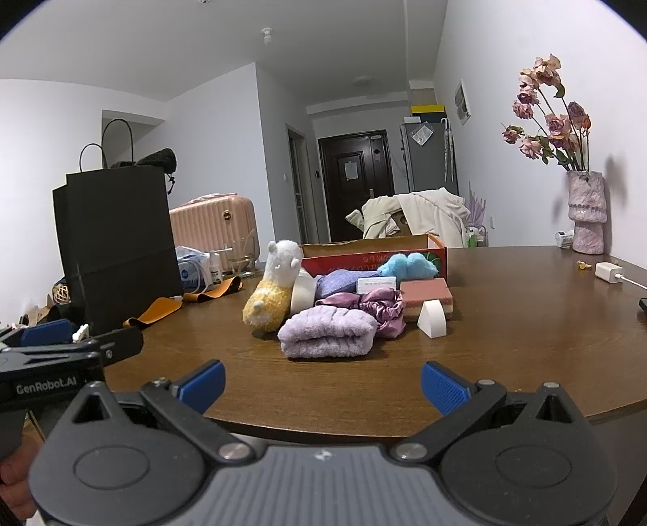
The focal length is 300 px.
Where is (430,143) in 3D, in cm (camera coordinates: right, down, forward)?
(115.5, -163.1, 287.7)

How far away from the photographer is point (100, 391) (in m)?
0.068

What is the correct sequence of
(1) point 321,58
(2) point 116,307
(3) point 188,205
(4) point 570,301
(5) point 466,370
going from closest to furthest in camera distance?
(5) point 466,370 < (4) point 570,301 < (2) point 116,307 < (3) point 188,205 < (1) point 321,58

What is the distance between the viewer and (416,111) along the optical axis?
2.913m

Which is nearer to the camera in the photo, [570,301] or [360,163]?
[570,301]

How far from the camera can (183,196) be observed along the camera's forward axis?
126.70 inches

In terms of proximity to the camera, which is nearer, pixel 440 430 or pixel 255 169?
pixel 440 430

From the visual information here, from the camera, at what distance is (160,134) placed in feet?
10.052

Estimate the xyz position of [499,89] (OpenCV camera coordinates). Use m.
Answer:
(0.968, -1.123, 1.172)

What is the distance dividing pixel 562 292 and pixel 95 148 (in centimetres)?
348.7

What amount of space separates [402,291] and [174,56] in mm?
3263

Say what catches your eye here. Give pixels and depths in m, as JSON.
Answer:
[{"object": "folded lilac towel", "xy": [327, 336], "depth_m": 0.319}, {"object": "pink block", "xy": [426, 297], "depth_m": 0.373}, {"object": "violet cloth", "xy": [338, 282], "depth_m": 0.430}, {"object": "purple satin scrunchie", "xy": [378, 305], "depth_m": 0.366}, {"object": "red cardboard box", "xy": [438, 251], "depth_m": 0.488}, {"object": "tall black paper bag", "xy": [117, 238], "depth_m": 0.498}]

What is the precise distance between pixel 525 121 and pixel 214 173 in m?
3.041

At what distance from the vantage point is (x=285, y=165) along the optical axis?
3.499 meters

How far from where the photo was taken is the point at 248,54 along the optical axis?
7.838ft

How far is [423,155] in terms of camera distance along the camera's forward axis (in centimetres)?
294.4

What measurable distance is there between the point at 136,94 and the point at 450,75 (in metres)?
3.461

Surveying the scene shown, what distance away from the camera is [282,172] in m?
3.376
